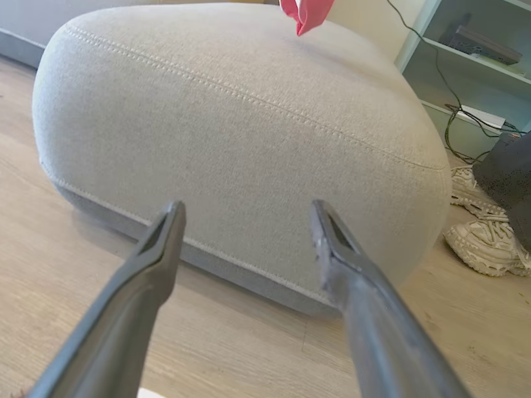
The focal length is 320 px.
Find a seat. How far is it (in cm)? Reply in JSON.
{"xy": [234, 110], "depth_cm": 35.6}
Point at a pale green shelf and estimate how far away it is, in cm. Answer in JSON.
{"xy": [498, 33], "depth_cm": 144.0}
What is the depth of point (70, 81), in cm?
38.5
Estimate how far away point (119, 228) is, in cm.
49.6
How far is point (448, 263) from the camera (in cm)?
78.1
